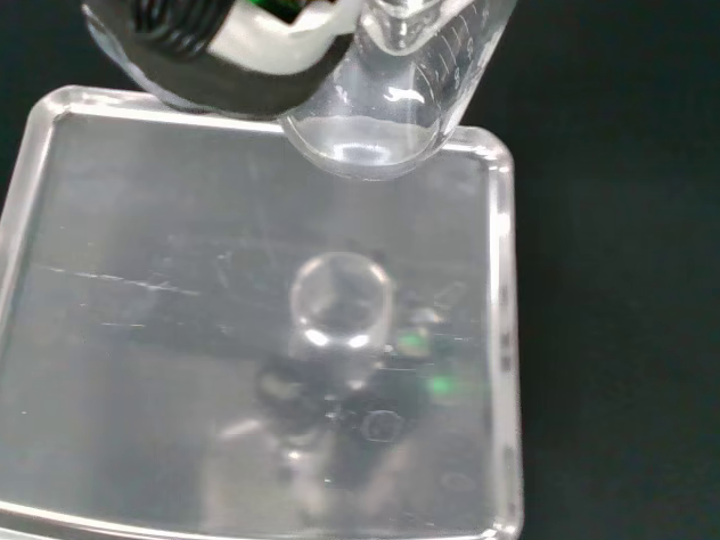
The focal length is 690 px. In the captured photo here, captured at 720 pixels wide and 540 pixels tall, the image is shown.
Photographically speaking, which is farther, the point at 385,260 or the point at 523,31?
the point at 523,31

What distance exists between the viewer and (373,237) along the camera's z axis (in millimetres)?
265

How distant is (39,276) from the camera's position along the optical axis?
0.25m

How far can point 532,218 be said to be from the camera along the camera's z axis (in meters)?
0.29

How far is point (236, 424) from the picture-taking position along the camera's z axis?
238 mm

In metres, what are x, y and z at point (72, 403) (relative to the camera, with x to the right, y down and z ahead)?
(-0.097, 0.045, 0.236)

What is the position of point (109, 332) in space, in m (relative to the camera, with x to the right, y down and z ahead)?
(-0.088, 0.022, 0.246)

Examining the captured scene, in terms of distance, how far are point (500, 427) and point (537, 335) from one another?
4.8 centimetres

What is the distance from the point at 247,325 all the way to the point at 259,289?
0.045 ft

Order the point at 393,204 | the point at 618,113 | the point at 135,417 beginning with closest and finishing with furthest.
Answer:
the point at 135,417, the point at 393,204, the point at 618,113

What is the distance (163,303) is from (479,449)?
12.2cm

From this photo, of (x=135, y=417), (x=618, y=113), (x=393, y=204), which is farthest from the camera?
(x=618, y=113)

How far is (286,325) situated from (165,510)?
7.2 centimetres

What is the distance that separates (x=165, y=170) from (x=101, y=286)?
51 mm

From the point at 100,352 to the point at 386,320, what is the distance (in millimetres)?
101

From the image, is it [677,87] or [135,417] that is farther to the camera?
[677,87]

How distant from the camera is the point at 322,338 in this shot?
0.25 m

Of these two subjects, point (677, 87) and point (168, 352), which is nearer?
point (168, 352)

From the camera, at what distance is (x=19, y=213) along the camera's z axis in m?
0.26

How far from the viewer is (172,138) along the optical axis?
0.895 feet

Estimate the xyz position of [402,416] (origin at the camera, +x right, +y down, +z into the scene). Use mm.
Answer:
(15, 51, 242)

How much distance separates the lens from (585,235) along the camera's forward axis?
287 mm

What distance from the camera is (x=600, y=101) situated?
30.7 centimetres
